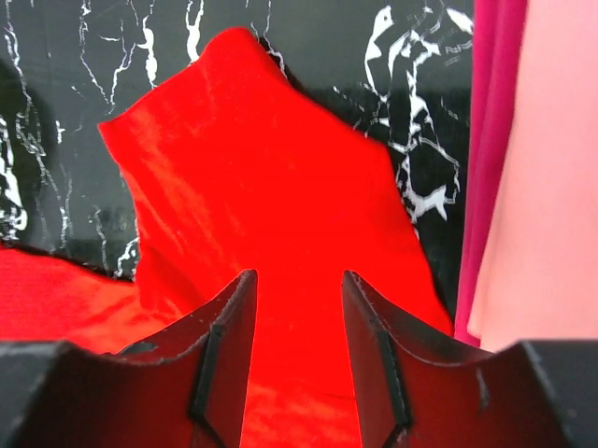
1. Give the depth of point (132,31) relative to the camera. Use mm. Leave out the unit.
217
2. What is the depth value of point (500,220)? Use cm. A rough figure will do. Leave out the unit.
13
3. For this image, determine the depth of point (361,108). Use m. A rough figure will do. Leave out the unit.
0.17
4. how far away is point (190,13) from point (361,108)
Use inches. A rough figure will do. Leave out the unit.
4
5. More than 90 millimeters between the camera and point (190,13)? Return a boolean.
true
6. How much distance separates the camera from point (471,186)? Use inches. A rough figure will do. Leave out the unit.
6
